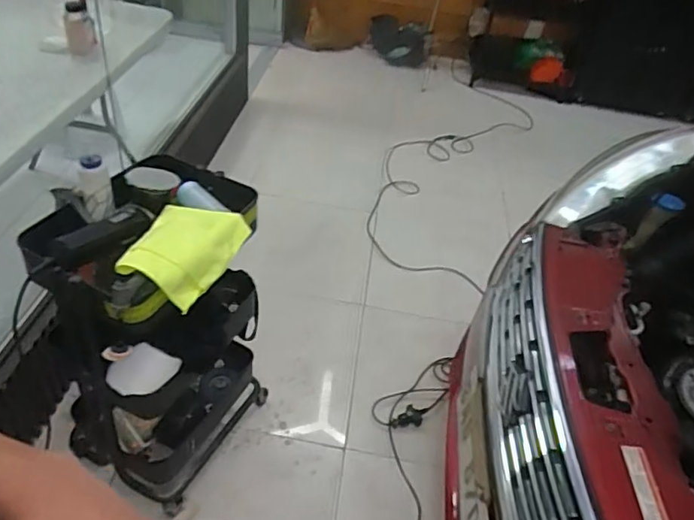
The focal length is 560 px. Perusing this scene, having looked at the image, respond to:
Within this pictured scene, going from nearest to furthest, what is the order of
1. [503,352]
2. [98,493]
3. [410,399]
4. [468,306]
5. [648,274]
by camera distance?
[98,493] < [503,352] < [648,274] < [410,399] < [468,306]

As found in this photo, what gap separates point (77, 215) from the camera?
3.754ft

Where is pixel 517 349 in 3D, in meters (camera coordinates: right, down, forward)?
(0.304, 0.159, 1.022)

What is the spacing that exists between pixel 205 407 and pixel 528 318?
918 millimetres

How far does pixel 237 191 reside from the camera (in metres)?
1.266

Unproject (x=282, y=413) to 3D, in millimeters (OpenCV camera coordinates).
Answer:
(-204, 483, 1761)

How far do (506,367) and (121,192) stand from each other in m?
0.842

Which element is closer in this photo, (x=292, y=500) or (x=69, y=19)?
(x=292, y=500)

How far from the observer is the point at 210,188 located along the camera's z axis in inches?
50.30

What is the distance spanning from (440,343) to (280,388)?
0.581 meters

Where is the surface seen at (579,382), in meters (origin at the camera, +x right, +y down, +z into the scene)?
(0.354, 0.187, 0.880)

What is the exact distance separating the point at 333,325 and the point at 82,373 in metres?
1.010

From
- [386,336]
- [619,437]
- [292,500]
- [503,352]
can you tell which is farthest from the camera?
[386,336]

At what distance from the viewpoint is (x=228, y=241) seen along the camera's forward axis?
1075 mm

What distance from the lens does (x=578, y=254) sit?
1149mm

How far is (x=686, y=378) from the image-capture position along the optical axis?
1.172 meters

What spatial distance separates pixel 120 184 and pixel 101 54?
929mm

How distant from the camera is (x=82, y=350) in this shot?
114.6cm

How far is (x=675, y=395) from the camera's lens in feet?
3.828

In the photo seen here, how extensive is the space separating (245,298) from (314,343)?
617 mm

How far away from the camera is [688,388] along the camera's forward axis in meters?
1.154

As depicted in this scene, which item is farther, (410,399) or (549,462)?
(410,399)

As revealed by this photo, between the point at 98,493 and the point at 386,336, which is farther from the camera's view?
the point at 386,336
